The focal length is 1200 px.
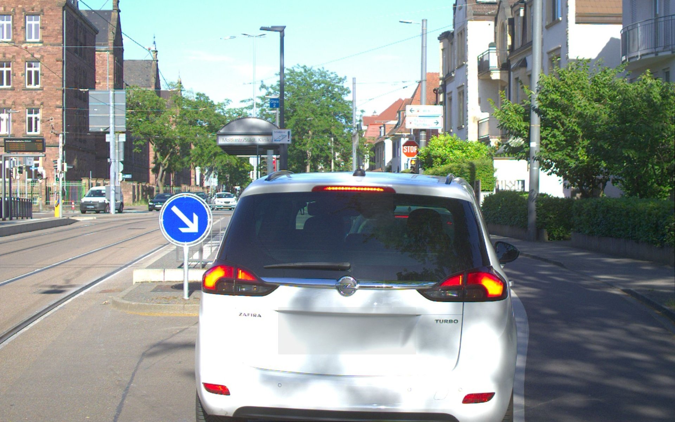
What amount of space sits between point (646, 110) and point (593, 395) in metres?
20.7

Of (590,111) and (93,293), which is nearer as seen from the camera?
(93,293)

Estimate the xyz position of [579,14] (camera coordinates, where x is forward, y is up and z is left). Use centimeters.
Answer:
(4949, 784, -1003)

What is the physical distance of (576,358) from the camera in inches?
453

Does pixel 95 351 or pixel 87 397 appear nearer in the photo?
pixel 87 397

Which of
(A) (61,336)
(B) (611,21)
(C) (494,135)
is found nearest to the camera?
(A) (61,336)

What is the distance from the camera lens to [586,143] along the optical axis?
34.6 m

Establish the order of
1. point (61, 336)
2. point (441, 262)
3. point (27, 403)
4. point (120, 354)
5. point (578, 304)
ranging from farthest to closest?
point (578, 304), point (61, 336), point (120, 354), point (27, 403), point (441, 262)

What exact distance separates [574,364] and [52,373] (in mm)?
4698

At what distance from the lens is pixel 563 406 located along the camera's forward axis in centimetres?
893

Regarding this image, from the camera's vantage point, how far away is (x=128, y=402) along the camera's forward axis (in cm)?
857

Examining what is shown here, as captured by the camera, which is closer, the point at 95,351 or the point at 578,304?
the point at 95,351

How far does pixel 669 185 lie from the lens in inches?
1137

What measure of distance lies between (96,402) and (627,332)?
23.0 ft

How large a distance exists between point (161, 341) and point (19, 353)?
1.50 metres

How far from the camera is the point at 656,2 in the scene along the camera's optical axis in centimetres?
3865

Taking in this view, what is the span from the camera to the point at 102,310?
49.1ft

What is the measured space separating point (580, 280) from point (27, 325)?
35.3 ft

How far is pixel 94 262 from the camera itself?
82.0ft

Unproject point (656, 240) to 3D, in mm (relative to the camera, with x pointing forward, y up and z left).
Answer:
(24881, -689, -6644)

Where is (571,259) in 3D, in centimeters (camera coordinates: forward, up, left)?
(2652, -114, -519)

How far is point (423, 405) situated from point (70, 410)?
3170 millimetres

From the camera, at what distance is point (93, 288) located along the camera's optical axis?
1838 cm
